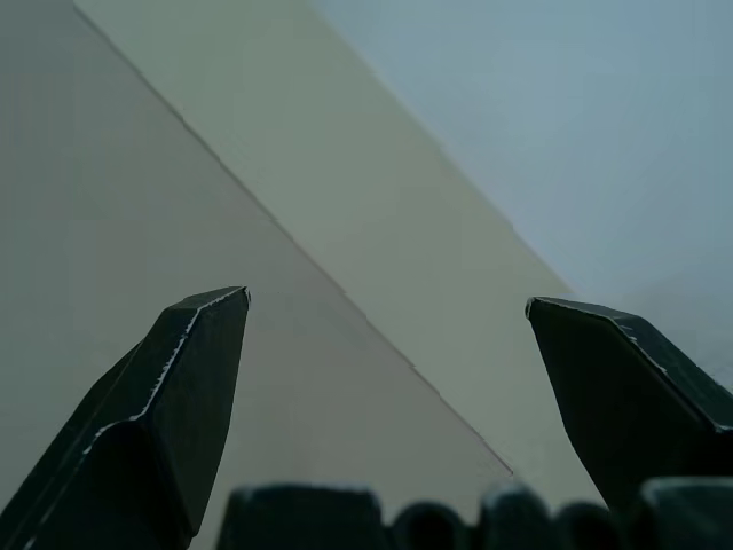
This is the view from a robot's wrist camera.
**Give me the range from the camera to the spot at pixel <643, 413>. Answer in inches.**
around 2.6 in

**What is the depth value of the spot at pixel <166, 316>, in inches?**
around 2.9 in

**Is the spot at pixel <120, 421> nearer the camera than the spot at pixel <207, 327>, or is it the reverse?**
the spot at pixel <120, 421>

